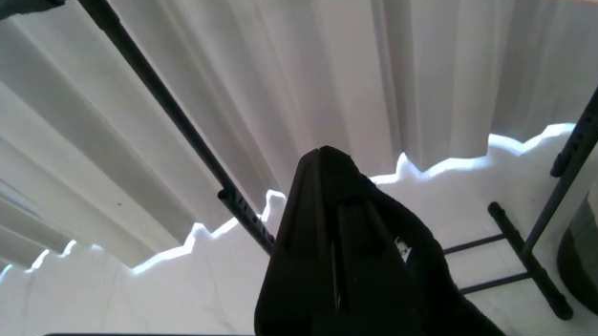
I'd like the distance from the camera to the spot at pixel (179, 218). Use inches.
Approx. 54.2 in
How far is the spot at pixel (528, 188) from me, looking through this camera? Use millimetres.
Approx. 1186 mm
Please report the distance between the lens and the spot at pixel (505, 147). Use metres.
Approx. 1.312 m
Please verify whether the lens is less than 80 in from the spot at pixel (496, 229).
Yes
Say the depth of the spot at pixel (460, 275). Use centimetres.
Approx. 106.1 cm
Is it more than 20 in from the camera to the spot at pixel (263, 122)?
Yes
